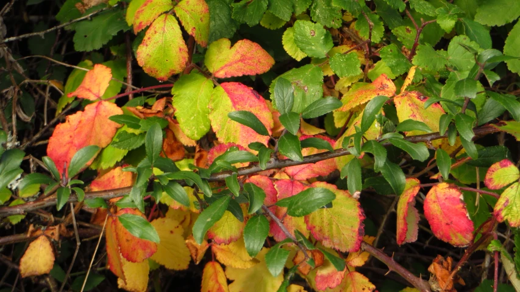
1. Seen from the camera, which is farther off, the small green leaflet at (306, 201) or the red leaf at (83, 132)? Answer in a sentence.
Of the small green leaflet at (306, 201) and the red leaf at (83, 132), the more distant from the viewpoint is the red leaf.
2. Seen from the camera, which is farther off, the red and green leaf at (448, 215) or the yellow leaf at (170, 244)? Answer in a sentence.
Of the red and green leaf at (448, 215) and the yellow leaf at (170, 244), the more distant from the viewpoint is the yellow leaf.
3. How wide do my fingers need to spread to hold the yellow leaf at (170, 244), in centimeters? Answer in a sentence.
To fit around the yellow leaf at (170, 244), the fingers should spread 2.2 centimeters.
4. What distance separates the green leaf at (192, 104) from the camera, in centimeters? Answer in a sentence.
The estimated depth of the green leaf at (192, 104) from the camera is 40.0 centimeters.
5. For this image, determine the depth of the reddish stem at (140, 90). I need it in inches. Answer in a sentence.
Measured from the camera, the reddish stem at (140, 90) is 16.9 inches away.
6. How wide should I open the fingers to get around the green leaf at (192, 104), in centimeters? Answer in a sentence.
The breadth of the green leaf at (192, 104) is about 2.2 centimeters.
